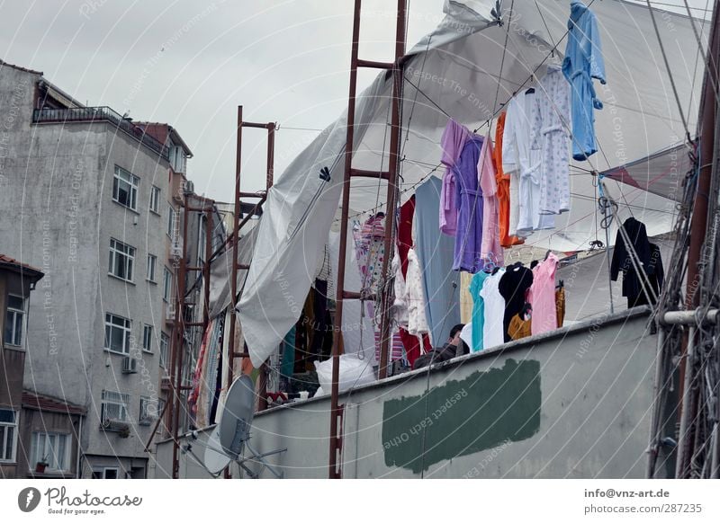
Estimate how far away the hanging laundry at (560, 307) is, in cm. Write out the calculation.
Endpoints: (560, 286), (560, 327)
Real span ≈ 35.8 cm
Span in pixels = 327 - 286 = 41 px
Focal length ≈ 1040 px
Depth = focal length * real span / span in pixels = 1040 * 35.8 / 41 = 908.1 cm
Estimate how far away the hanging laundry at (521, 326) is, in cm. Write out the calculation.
Endpoints: (516, 314), (516, 340)
Real span ≈ 21.2 cm
Span in pixels = 340 - 314 = 26 px
Depth = focal length * real span / span in pixels = 1040 * 21.2 / 26 = 848.0 cm
